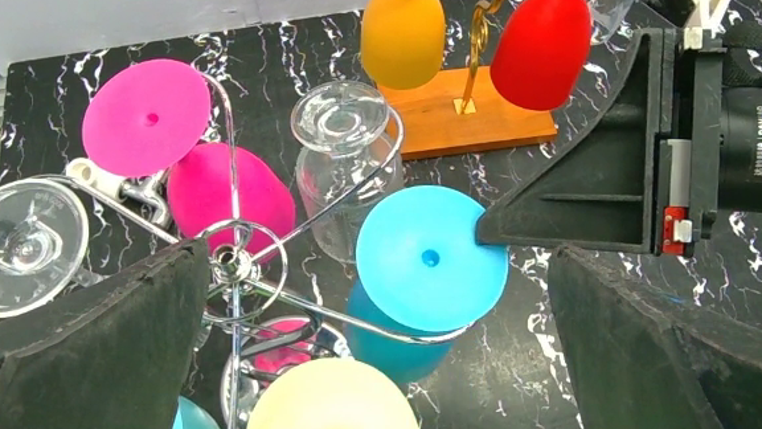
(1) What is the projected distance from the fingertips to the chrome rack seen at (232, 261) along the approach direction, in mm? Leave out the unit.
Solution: 72
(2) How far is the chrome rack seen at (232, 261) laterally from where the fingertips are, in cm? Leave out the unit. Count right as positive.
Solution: -7.4
